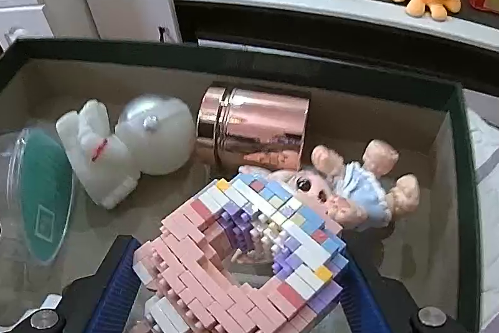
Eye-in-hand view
Input: If the goal is to get the white toy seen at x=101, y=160 nearer the photo's vertical midline, should I tap its right or left side?
Output: left
Input: Suppose someone pokes the white toy so it slides left in the picture; does it go toward the centre or away from the centre of the frame?
Output: away from the centre
